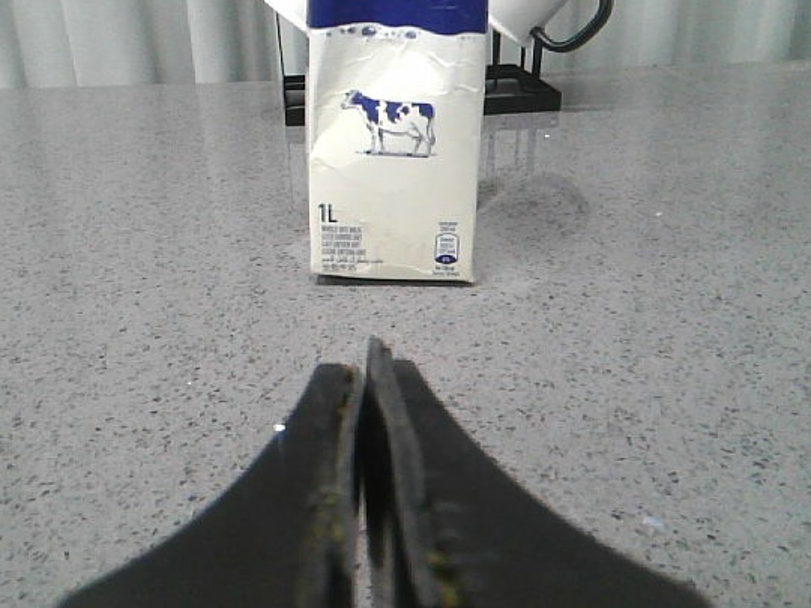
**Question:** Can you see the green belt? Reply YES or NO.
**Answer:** NO.

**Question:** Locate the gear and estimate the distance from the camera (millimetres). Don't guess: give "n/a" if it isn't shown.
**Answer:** n/a

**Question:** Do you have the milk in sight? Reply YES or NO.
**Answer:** YES.

